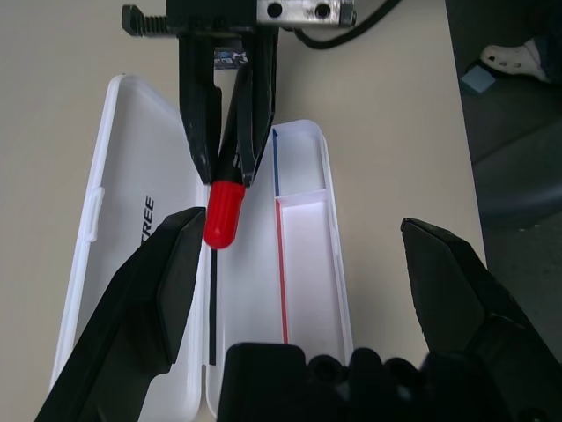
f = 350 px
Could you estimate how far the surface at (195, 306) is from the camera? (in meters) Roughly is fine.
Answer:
0.22 meters
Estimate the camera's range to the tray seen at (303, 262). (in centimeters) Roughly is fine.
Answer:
22 centimeters
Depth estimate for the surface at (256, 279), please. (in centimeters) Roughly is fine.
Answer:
23 centimeters
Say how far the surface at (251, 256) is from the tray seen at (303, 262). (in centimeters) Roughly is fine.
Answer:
4 centimeters
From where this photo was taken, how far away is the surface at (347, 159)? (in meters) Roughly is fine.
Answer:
0.25 meters
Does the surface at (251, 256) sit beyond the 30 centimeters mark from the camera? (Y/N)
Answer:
N
